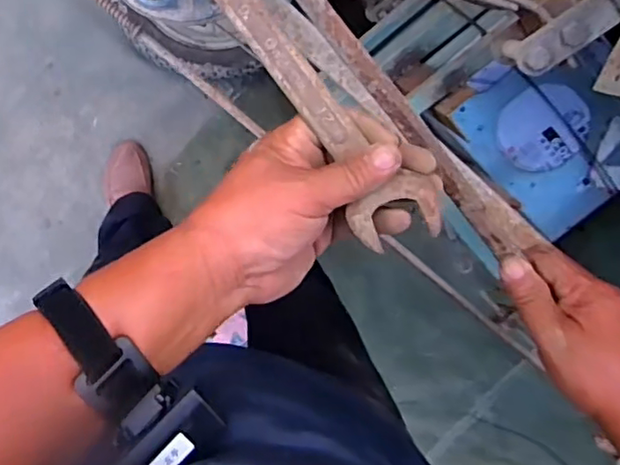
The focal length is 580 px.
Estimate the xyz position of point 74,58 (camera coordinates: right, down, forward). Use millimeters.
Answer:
(-488, -357, 1096)

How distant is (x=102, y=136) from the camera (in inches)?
44.90

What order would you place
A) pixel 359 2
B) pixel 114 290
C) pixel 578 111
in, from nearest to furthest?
pixel 114 290, pixel 578 111, pixel 359 2

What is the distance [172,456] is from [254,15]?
0.257m

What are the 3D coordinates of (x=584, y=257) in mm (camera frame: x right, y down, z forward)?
(368, 23, 931)

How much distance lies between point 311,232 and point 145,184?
2.939 ft

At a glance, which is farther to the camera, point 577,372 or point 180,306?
point 577,372

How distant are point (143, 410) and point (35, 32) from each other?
997 mm

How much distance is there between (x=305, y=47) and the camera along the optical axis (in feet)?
1.658

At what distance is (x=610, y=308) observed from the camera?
0.447 m

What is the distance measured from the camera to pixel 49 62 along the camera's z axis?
3.555 ft

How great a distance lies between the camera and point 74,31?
3.535ft

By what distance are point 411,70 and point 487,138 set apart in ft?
0.446

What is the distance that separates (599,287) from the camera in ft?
1.497

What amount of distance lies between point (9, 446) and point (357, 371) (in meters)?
0.492

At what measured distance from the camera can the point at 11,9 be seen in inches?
40.49

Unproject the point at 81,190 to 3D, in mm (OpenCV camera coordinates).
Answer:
(-481, -85, 1155)

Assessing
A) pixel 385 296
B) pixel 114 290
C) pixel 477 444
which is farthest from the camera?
pixel 477 444

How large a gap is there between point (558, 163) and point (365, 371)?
13.97 inches

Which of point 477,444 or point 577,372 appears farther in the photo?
point 477,444

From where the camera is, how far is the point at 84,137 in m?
1.130

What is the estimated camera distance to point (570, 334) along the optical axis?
435 mm

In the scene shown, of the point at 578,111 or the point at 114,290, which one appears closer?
the point at 114,290
